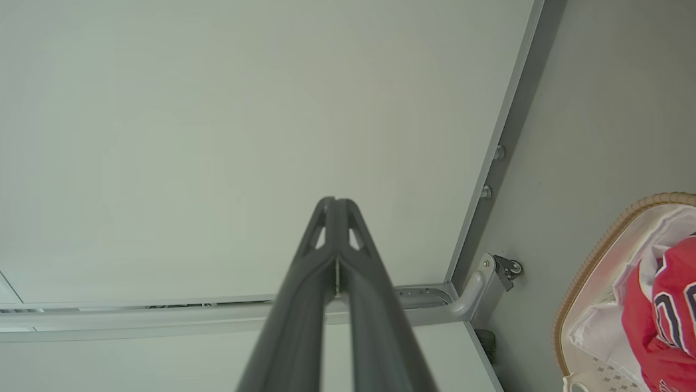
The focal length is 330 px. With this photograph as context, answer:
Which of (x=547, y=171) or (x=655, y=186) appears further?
(x=547, y=171)

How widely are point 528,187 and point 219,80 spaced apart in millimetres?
665

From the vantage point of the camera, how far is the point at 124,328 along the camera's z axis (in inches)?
28.65

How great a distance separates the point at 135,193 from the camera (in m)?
0.641

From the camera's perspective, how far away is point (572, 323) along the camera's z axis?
451 millimetres

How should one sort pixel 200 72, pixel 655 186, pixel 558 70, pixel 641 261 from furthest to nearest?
pixel 558 70 → pixel 200 72 → pixel 655 186 → pixel 641 261

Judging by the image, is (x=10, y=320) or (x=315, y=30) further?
(x=10, y=320)

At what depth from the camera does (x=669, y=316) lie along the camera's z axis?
289 mm

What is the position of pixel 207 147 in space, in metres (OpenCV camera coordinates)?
(-0.278, -0.095, 0.623)

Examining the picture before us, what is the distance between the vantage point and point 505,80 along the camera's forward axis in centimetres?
64.0

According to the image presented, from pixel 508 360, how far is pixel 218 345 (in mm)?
683

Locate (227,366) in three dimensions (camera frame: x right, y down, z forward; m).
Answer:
(-0.259, 0.367, 0.695)

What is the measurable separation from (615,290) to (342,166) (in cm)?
48.0

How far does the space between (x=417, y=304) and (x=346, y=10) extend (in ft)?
2.476

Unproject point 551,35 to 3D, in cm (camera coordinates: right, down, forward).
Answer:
(39.3, -31.0, 62.9)

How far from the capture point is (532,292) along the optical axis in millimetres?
723

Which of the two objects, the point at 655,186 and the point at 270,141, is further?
the point at 270,141

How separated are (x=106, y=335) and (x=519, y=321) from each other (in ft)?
3.089

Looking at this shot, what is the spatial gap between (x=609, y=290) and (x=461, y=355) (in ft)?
1.432

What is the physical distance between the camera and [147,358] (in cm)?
68.1

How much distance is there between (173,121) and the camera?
0.580 metres

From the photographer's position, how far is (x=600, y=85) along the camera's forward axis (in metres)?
0.538

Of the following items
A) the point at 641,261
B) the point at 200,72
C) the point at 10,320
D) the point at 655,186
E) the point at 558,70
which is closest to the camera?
the point at 641,261
